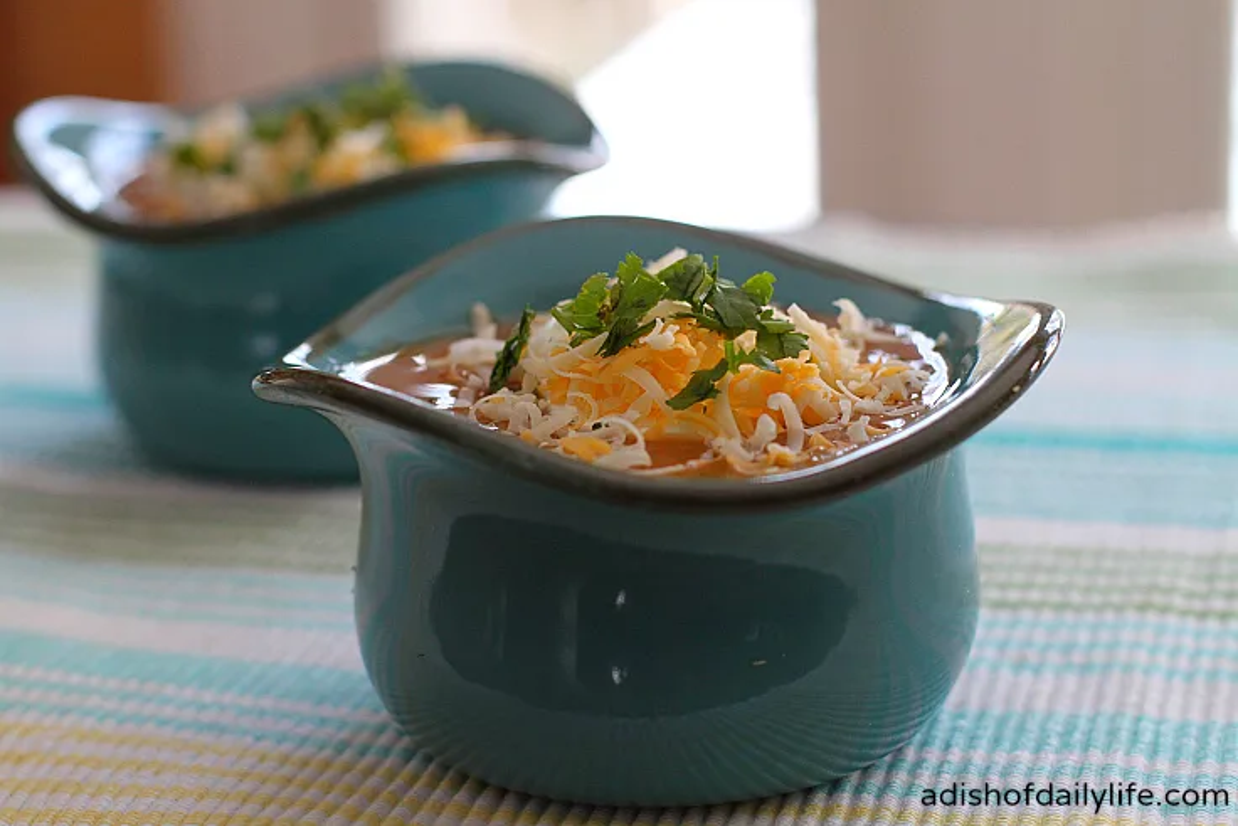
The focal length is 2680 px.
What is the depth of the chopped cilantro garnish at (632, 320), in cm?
49.4
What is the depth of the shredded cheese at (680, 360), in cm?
48.1
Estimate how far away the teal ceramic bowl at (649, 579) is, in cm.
46.4
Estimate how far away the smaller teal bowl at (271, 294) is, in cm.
67.9
